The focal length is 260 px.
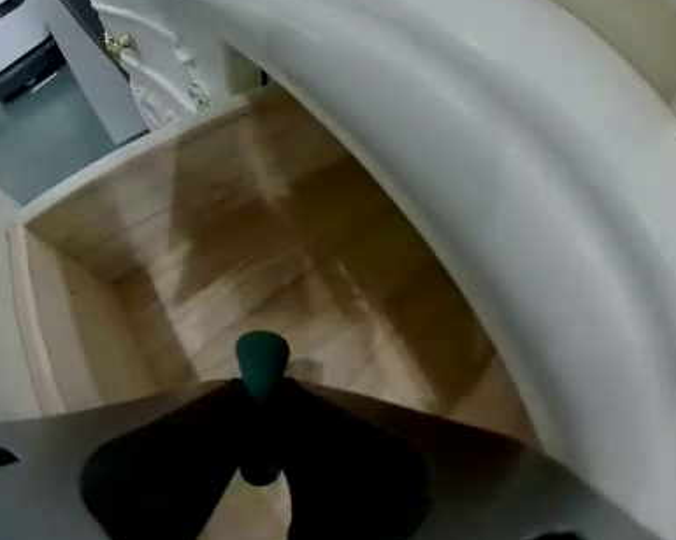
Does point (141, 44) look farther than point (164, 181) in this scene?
Yes

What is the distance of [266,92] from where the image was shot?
84mm

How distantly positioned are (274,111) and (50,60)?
2.595 meters

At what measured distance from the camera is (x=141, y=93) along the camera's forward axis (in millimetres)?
207

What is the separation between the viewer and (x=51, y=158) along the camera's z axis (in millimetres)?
803

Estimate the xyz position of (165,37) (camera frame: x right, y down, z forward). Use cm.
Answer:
(-9.5, -14.3, 10.3)

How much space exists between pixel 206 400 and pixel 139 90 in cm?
32.9

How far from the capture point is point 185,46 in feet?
0.315

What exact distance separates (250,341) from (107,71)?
3.637ft

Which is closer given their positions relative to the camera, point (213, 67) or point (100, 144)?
point (213, 67)

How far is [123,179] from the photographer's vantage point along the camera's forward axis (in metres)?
0.067

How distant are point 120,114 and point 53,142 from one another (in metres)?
0.702

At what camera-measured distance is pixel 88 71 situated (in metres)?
0.490

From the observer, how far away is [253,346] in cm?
10.4

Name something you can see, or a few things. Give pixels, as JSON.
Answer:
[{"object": "wooden drawer", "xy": [216, 253]}]

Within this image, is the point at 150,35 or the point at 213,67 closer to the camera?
the point at 213,67

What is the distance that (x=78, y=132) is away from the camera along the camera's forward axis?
878mm

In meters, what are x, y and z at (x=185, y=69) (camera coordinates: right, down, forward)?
(-0.083, -0.119, 0.112)
